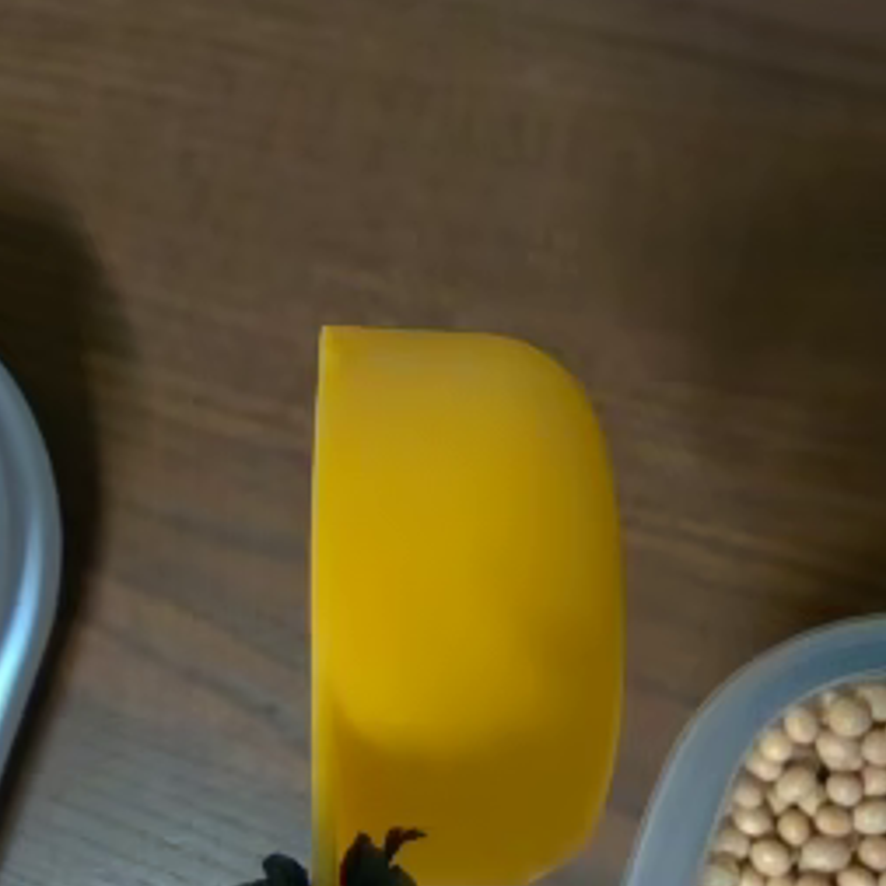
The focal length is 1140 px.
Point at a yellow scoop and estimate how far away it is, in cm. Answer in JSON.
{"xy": [464, 492], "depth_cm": 11.0}
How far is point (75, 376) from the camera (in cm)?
30.4
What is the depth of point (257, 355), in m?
0.292
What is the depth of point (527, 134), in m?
0.281
